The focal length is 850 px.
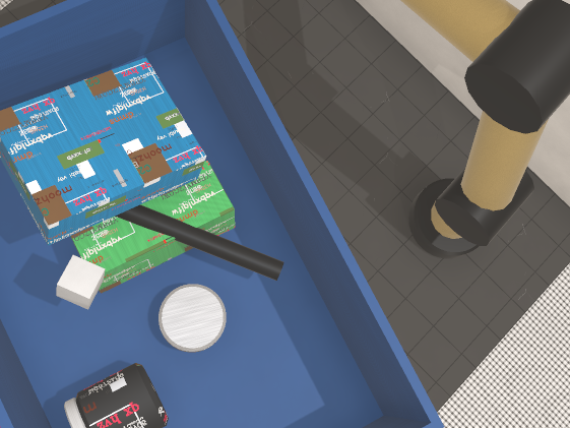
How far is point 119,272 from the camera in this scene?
3.432 feet

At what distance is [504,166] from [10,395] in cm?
57.2

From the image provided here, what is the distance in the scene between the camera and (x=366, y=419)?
110.1 cm

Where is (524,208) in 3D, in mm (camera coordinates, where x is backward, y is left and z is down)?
(-1187, -337, -7)

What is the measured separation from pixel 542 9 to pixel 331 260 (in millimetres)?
379

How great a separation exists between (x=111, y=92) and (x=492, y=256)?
55.7 centimetres

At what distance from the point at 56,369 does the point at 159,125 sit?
1.103 ft

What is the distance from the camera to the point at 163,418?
39.61 inches

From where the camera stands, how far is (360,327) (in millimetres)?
998

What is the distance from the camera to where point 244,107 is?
3.377 ft

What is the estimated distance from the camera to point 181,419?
42.29 inches

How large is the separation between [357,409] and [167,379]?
0.249 metres

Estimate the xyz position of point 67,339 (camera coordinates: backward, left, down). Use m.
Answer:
(-1.077, 0.276, 0.159)

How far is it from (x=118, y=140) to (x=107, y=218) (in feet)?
0.307

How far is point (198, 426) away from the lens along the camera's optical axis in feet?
3.527

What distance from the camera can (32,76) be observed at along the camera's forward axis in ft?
3.452

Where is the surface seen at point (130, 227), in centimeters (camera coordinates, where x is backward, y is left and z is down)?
(-103.8, 18.9, 1.6)

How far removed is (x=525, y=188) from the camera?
3.266 ft
